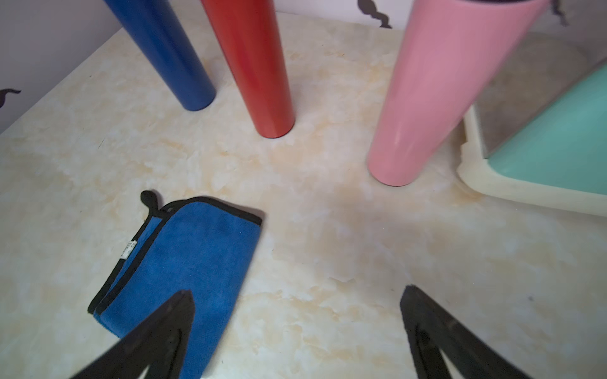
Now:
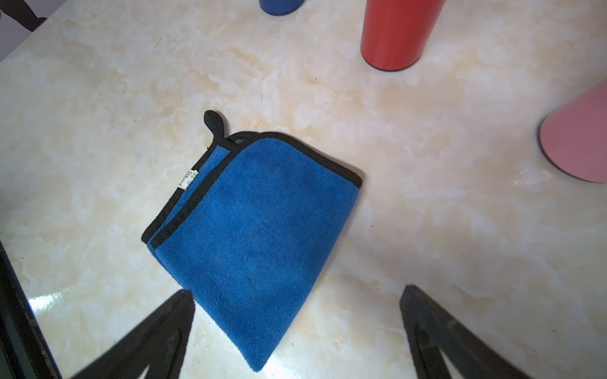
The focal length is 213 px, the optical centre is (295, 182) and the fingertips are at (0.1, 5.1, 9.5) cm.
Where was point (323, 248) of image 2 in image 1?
[236, 275]
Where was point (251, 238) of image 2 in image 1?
[181, 283]
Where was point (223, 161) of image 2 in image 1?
[157, 228]
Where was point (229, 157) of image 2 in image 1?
[161, 223]
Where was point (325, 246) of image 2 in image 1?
[237, 273]
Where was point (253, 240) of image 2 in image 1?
[183, 284]
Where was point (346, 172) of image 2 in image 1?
[249, 216]
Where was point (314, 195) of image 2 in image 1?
[227, 237]
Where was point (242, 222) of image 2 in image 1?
[174, 273]
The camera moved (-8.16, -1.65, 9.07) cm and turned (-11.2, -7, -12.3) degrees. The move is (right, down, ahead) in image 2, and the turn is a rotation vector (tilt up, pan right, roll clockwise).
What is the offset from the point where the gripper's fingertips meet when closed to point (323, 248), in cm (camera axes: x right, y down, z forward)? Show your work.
Same point in image 1: (236, 275)
Lens distortion: small
Without the rotation = (236, 275) rotated by (11.2, 7, 12.3) degrees = (253, 217)
Disparity in x = 253 - 323 = -70 px
Pixels from centre = 253 - 295 = -42 px
Depth = (focal length × move right - pixels from centre × move ahead) / disparity = (213 × (-8.16) - (-42) × 9.07) / (-70) = (-1738.08 - (-380.94)) / (-70) = -1357.14 / (-70) = 19.4 cm
Right of the camera ≈ 2.5 cm
Down from the camera ≈ 5.6 cm
Offset = (right, down, depth) - fingertips = (2.5, 5.6, 19.4) - (0.1, 5.1, 9.5) = (2.4, 0.5, 9.9) cm
Between the fingers? no
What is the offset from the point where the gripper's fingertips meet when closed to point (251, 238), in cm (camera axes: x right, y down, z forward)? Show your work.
Same point in image 1: (181, 283)
Lens distortion: small
Without the rotation = (181, 283) rotated by (11.2, 7, 12.3) degrees = (205, 212)
Disparity in x = 205 - 251 = -46 px
Pixels from centre = 205 - 295 = -90 px
Depth = (focal length × move right - pixels from centre × move ahead) / disparity = (213 × (-8.16) - (-90) × 9.07) / (-46) = (-1738.08 - (-816.3)) / (-46) = -921.78 / (-46) = 20.0 cm
Right of the camera ≈ -4.2 cm
Down from the camera ≈ 4.9 cm
Offset = (right, down, depth) - fingertips = (-4.2, 4.9, 20.0) - (0.1, 5.1, 9.5) = (-4.3, -0.2, 10.5) cm
Between the fingers? no
